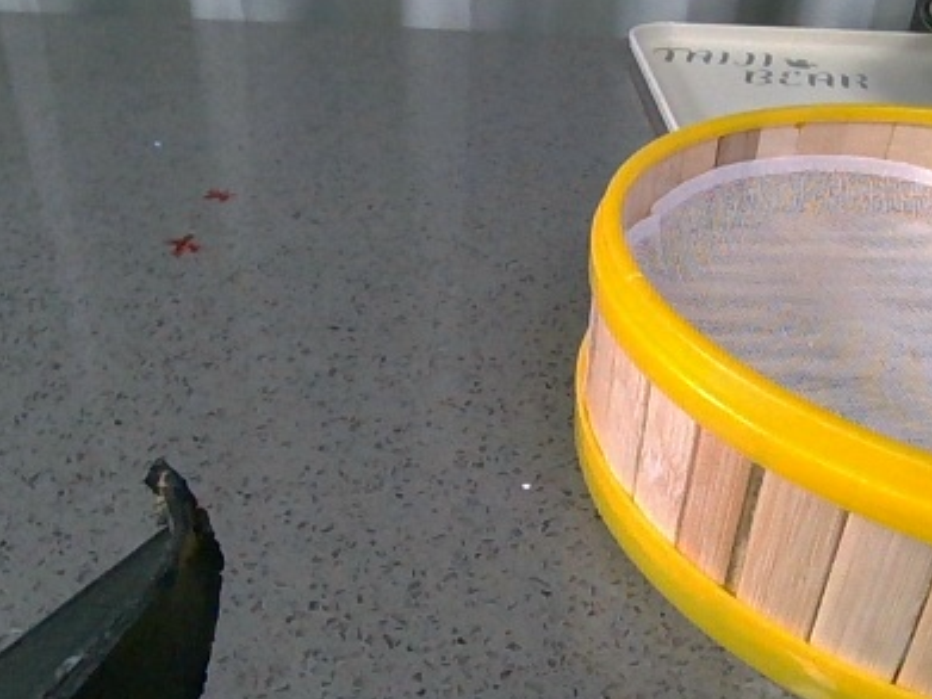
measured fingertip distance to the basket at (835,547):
9.7 cm.
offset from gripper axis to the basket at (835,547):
Right: 5.1 cm, then down: 5.5 cm.
